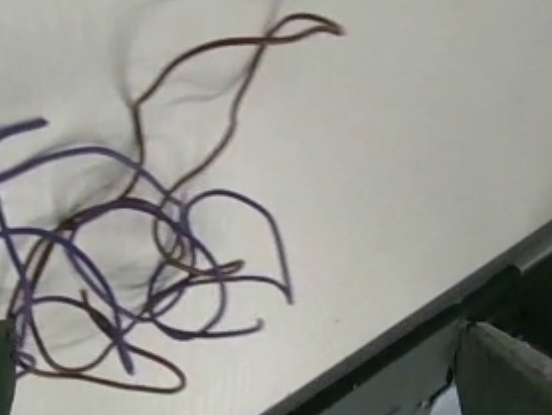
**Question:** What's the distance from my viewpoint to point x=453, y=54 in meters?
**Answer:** Roughly 0.325 meters

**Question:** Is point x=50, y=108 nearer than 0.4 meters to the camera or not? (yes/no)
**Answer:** Yes

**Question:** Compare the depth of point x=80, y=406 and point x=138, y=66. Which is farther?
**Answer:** Point x=80, y=406

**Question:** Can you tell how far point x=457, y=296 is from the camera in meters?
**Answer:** Roughly 0.513 meters

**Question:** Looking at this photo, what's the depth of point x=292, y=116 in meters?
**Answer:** Roughly 0.268 meters

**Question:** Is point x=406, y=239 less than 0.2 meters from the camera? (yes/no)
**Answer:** No

